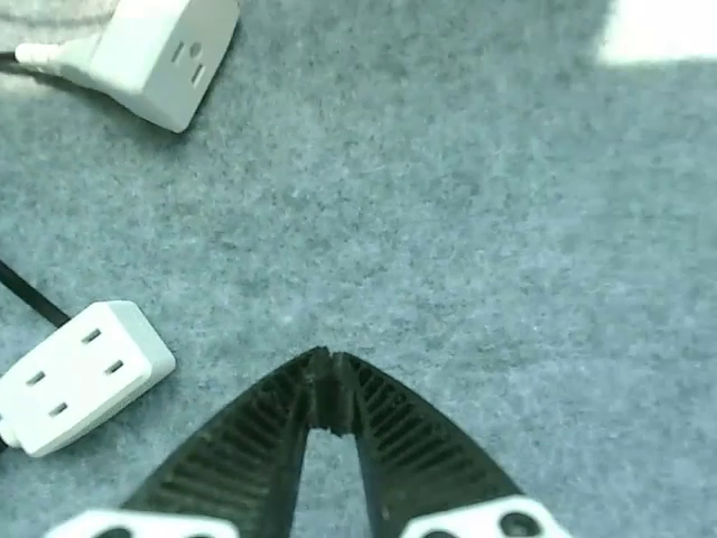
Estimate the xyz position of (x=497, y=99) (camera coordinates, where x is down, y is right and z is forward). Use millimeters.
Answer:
(-60, 44, 177)

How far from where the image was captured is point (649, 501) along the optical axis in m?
0.171

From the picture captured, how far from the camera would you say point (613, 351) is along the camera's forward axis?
17.4 centimetres

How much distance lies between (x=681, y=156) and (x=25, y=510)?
0.258 m

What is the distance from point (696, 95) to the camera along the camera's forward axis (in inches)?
6.97

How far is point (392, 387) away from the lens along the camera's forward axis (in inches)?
4.37

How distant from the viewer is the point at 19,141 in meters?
0.177

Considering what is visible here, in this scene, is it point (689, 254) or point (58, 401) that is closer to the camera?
point (58, 401)

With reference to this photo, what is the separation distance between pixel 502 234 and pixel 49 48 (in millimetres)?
164

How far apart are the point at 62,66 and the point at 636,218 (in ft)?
0.648

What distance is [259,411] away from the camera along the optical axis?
0.326ft

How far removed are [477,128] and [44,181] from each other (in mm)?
153

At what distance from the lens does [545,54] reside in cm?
17.8

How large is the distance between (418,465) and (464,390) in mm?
89

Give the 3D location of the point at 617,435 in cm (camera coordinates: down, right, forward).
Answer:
(5.6, 8.4, 17.2)

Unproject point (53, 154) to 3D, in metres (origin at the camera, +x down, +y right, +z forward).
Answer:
(-0.040, -0.111, 0.177)

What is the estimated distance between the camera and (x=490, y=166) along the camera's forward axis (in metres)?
0.176

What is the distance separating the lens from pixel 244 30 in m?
0.179

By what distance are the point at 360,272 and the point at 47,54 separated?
4.94 inches

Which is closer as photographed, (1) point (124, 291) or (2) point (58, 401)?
(2) point (58, 401)
